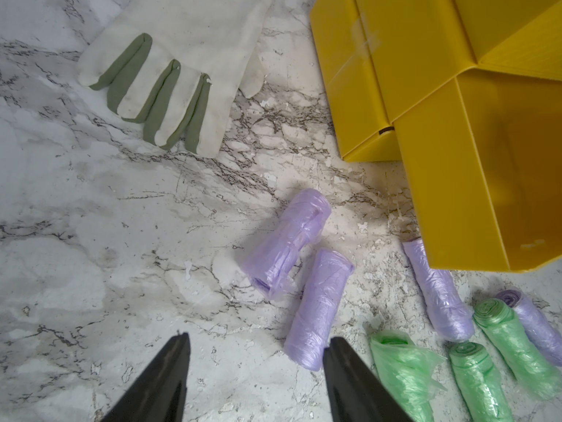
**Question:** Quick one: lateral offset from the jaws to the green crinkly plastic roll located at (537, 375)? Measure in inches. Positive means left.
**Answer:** -12.6

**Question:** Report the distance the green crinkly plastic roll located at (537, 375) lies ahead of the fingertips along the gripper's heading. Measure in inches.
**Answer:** 4.1

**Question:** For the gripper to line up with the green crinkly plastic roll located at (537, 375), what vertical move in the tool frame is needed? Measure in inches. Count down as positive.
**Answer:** 7.7

